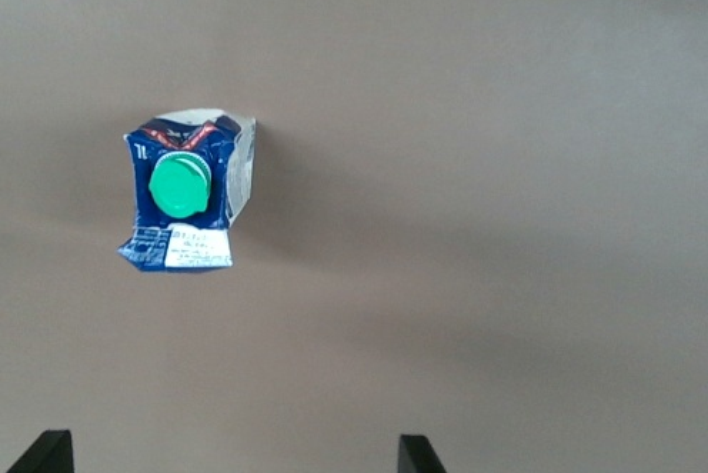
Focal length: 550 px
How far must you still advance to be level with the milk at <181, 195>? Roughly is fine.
roughly 144 millimetres
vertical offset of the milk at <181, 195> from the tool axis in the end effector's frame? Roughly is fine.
71 millimetres up
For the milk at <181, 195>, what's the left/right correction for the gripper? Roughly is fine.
39 millimetres left
